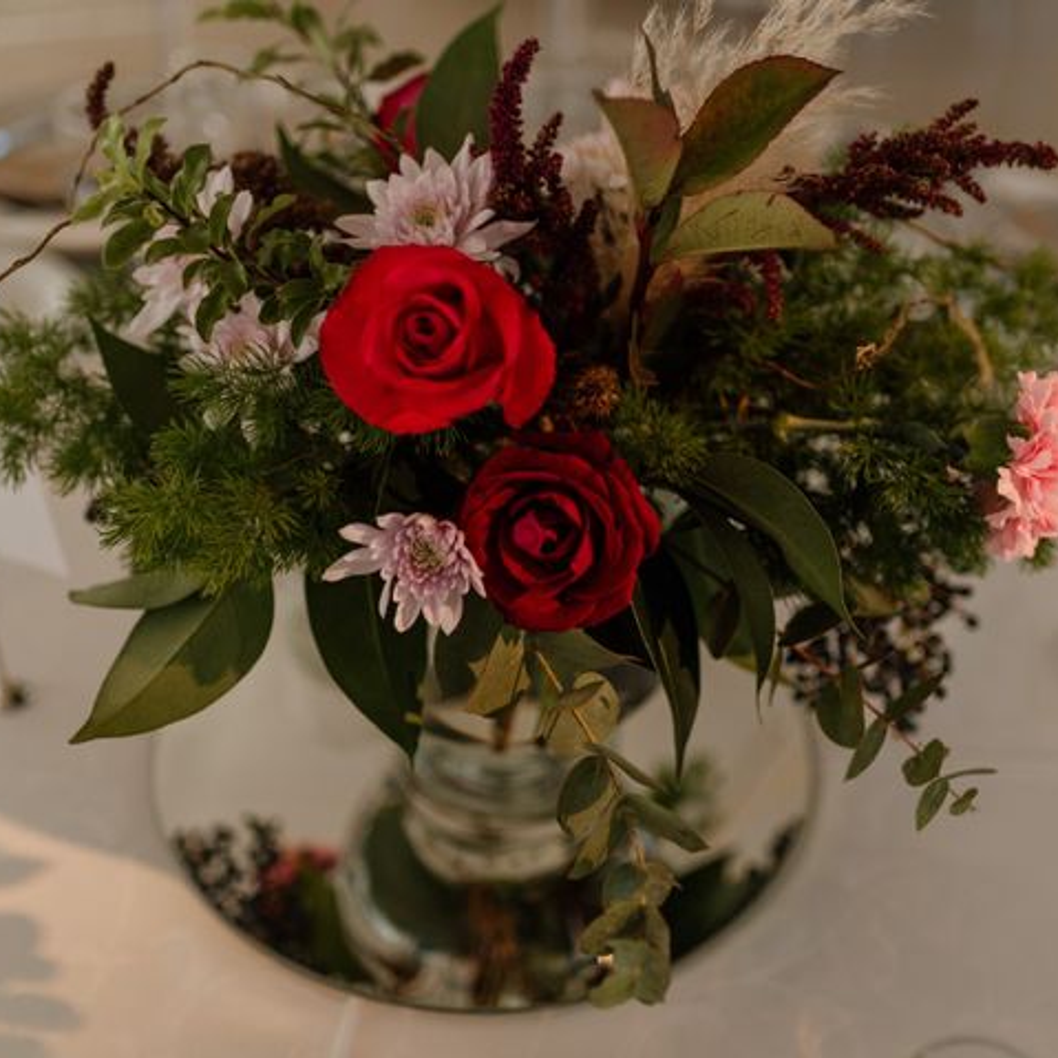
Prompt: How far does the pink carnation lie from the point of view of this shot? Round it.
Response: 78 centimeters

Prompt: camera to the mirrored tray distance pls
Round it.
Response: 104 centimeters

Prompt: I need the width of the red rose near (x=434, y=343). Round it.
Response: 8 centimeters

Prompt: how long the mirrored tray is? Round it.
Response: 30 centimeters

